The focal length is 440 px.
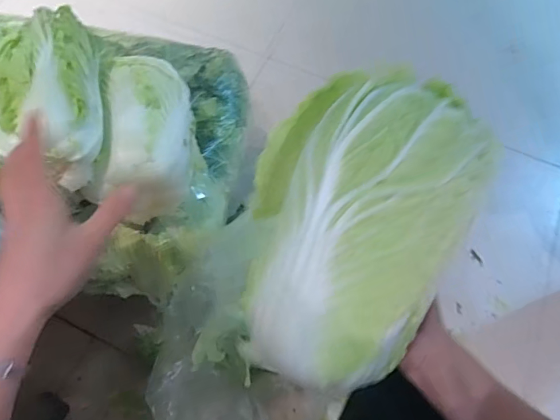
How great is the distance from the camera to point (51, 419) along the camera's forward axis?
2.671 feet

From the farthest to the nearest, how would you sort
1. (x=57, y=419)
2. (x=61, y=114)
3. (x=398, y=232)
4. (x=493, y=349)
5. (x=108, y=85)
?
(x=493, y=349)
(x=57, y=419)
(x=108, y=85)
(x=61, y=114)
(x=398, y=232)

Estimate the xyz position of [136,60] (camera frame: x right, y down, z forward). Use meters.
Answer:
(-0.223, -0.232, 0.664)

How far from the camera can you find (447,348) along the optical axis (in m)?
0.42

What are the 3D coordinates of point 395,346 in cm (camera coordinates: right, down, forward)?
(9.0, 10.6, 35.9)

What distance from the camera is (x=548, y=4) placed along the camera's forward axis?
1.34 meters

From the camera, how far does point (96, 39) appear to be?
637 mm

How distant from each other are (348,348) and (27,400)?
740 mm

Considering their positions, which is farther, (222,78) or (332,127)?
(222,78)

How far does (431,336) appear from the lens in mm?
428

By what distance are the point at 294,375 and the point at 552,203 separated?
0.89 meters

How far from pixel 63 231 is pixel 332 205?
0.655 feet

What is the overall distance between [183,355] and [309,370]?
0.37 m

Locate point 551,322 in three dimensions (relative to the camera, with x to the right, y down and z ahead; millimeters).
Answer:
(546, 225, 925)

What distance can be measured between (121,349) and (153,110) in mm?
510

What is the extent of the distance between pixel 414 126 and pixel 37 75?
45.4 cm

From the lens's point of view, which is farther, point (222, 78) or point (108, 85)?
point (222, 78)

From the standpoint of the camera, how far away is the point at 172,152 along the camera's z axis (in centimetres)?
59.7

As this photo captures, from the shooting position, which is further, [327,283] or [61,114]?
[61,114]

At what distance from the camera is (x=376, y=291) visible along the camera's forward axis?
33.2 cm

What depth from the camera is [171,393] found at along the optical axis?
0.66m

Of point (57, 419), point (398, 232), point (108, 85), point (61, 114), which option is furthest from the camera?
point (57, 419)

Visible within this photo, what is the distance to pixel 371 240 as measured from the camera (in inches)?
12.79
